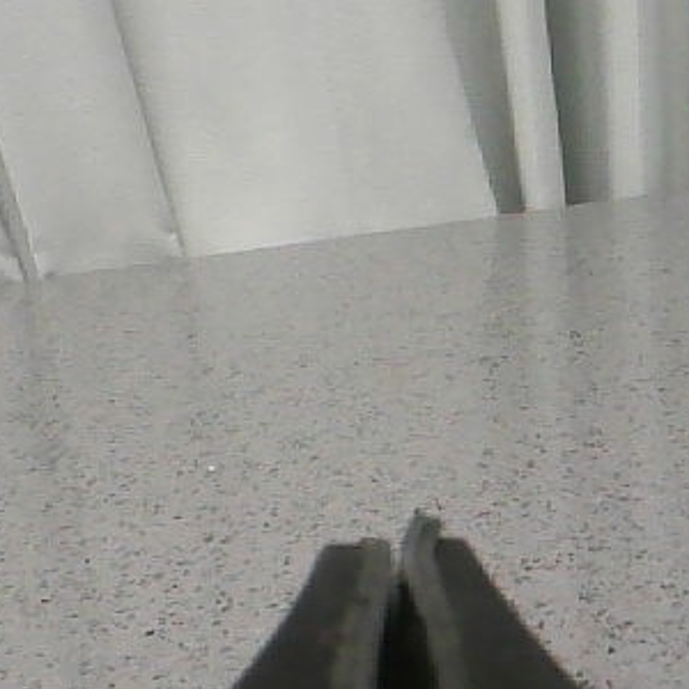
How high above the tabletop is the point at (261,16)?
133 mm
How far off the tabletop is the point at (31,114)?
98 mm
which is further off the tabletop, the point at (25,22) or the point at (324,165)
The point at (25,22)
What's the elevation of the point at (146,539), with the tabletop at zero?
0 mm
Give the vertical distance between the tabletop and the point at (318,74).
98 mm
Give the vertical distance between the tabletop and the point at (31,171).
66 mm
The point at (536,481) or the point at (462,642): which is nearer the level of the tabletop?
The point at (536,481)
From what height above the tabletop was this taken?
164 mm
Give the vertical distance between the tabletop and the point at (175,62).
114 mm
